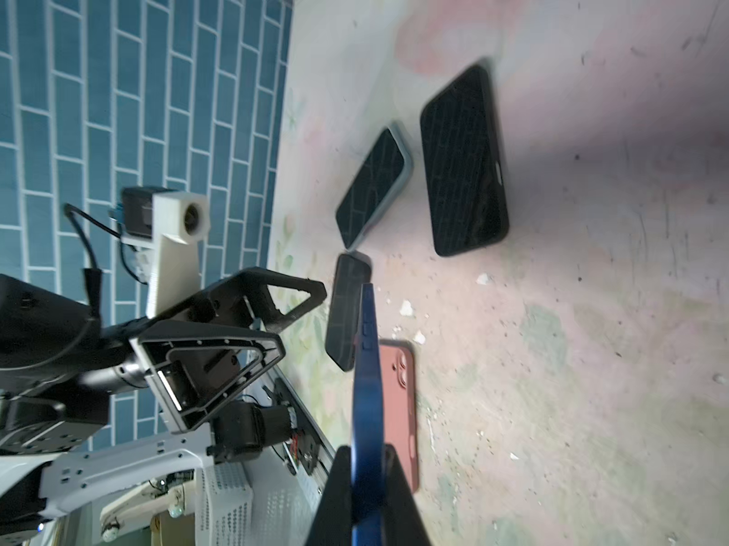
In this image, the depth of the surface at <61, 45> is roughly 0.516 meters.
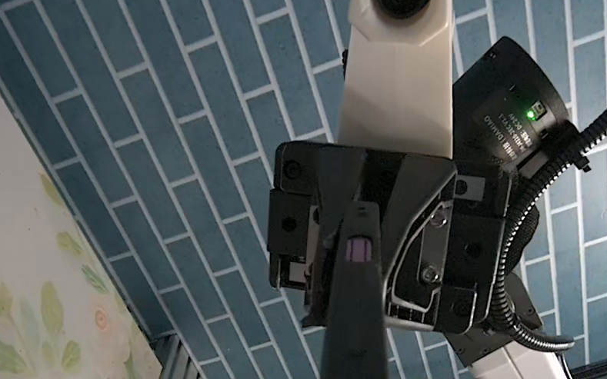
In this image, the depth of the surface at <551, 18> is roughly 0.589 meters.
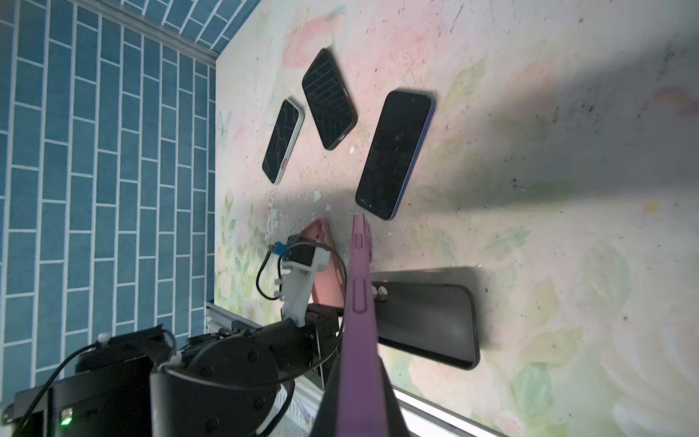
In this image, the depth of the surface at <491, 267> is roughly 0.248 meters.
